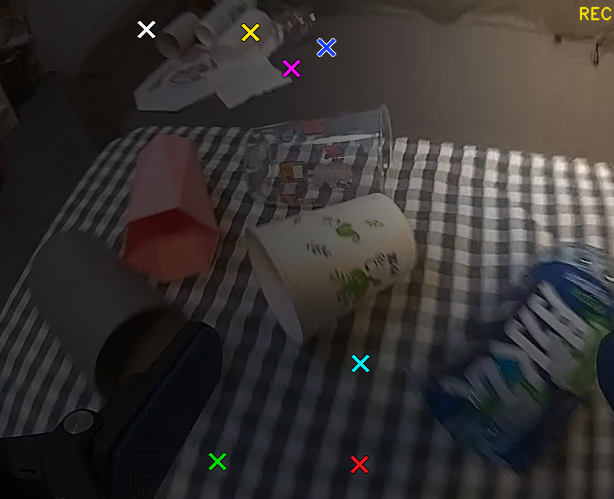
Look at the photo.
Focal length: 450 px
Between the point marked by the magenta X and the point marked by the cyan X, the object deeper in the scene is the point marked by the magenta X.
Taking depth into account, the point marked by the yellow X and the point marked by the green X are 867 millimeters apart.
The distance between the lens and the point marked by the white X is 877 millimeters.
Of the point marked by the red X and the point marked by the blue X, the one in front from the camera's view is the point marked by the red X.
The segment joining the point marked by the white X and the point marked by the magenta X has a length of 362 millimeters.
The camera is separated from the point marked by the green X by 232 millimeters.
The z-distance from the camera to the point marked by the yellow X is 881 millimeters.
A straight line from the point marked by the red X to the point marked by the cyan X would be 60 millimeters long.
